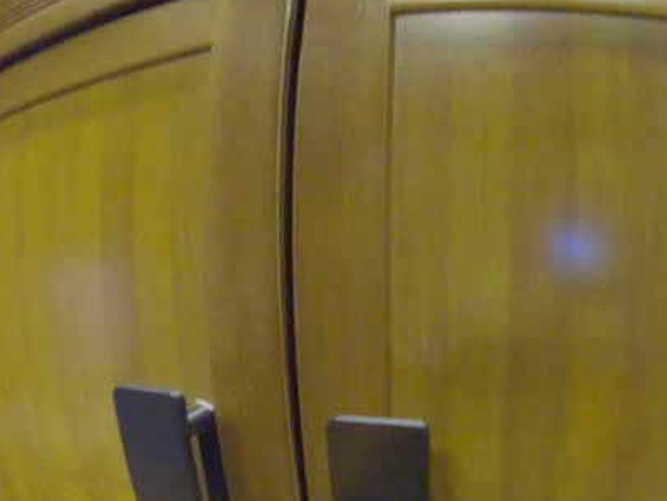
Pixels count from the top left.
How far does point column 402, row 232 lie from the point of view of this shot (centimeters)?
Looks like 17.4 cm.

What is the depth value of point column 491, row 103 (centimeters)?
Estimated at 16.4 cm.

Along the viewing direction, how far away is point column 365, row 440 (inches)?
6.7 in, roughly.

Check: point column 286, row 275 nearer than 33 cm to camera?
Yes.

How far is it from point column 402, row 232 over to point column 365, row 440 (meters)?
Roughly 0.082 m in a straight line.

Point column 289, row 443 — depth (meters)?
0.194 m or so.

